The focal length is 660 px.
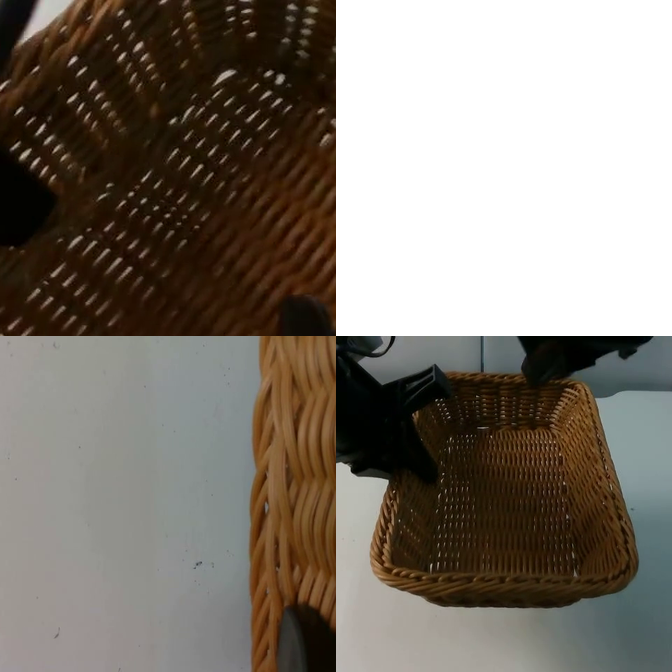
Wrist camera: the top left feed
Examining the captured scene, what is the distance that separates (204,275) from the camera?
11.77 inches

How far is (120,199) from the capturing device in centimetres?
31.1

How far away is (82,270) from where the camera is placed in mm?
302

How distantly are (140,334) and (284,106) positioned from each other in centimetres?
12.8

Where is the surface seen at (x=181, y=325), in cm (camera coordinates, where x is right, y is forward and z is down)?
(0.6, 29.2, 6.9)

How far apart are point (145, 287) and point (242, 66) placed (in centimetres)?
11.9

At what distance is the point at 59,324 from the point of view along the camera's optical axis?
11.63 inches

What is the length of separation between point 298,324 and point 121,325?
0.199 metres

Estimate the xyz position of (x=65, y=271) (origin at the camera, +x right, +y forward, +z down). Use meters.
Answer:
(-0.046, 0.301, 0.047)

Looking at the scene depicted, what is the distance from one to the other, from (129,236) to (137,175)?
29mm

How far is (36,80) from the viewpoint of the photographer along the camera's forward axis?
243 mm

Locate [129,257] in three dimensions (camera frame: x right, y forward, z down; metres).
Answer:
(-0.018, 0.304, 0.041)

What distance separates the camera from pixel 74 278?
0.301m

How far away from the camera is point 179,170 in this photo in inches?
12.43

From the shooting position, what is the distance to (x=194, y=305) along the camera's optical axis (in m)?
0.295

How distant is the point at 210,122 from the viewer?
32.2 centimetres
